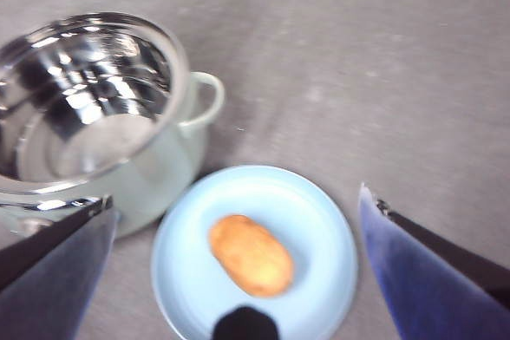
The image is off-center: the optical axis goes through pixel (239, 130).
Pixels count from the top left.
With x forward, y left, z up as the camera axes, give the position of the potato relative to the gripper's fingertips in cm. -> (21.9, -1.2, -8.8)
